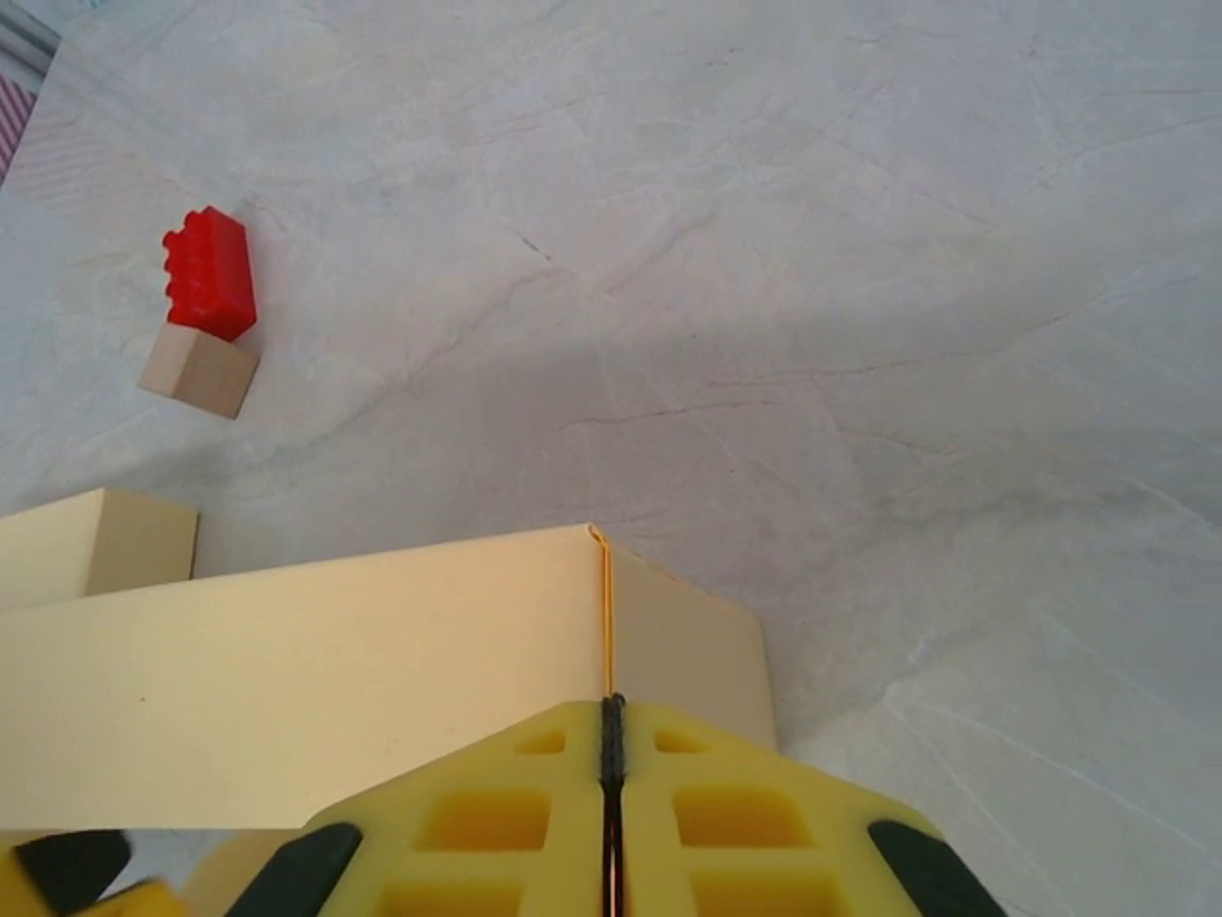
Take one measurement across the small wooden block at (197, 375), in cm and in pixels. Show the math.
Actual span ~ 2.9 cm
Edge pixels: (187, 402), (212, 336)
Span in pixels = sqrt((212 - 187)**2 + (402 - 336)**2) = 71 px
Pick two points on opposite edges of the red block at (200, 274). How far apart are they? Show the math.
Actual span ~ 3.4 cm
Edge pixels: (171, 277), (249, 271)
Span in pixels = sqrt((249 - 171)**2 + (277 - 271)**2) = 78 px
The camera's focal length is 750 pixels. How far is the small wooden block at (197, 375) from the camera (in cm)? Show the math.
Distance = focal length * actual span / span in pixels = 750 * 2.9 / 71 = 30.6 cm
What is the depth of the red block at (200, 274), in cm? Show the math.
Distance = focal length * actual span / span in pixels = 750 * 3.4 / 78 = 32.7 cm
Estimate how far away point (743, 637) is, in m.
0.171
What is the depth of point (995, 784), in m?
0.156
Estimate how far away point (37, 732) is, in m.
0.154
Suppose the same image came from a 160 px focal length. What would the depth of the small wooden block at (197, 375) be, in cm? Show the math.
Distance = focal length * actual span / span in pixels = 160 * 2.9 / 71 = 6.5 cm
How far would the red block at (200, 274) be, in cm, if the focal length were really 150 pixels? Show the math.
Distance = focal length * actual span / span in pixels = 150 * 3.4 / 78 = 6.5 cm
